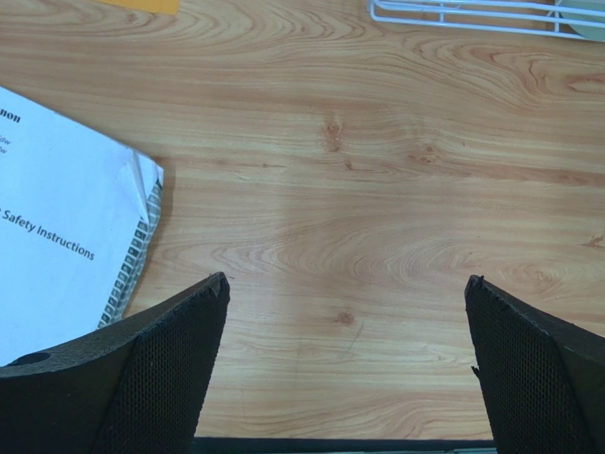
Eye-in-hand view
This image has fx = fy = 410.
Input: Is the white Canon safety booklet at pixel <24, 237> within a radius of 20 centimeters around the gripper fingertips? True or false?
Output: False.
